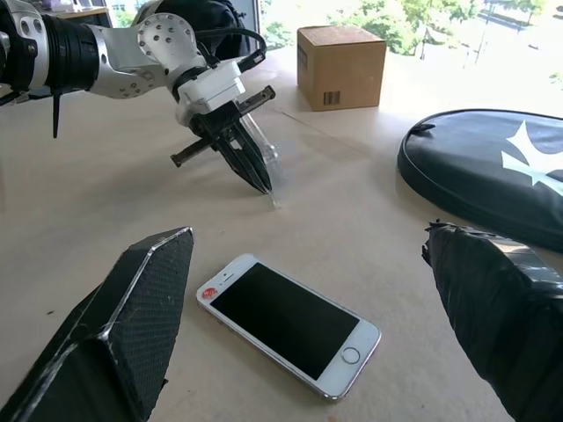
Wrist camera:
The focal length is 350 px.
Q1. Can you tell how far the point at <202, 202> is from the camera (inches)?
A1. The range from the camera to the point at <202, 202> is 13.3 in.

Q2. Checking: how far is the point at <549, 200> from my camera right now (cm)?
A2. The depth of the point at <549, 200> is 26.6 cm.

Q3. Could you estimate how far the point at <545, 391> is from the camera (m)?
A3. From the viewpoint of this photo, the point at <545, 391> is 0.061 m away.

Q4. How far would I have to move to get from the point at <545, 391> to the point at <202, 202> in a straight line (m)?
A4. The direct distance between the point at <545, 391> and the point at <202, 202> works out to 0.303 m.

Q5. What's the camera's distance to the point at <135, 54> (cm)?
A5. The point at <135, 54> has a depth from the camera of 32.4 cm.

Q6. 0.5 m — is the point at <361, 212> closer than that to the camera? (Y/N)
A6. Y.

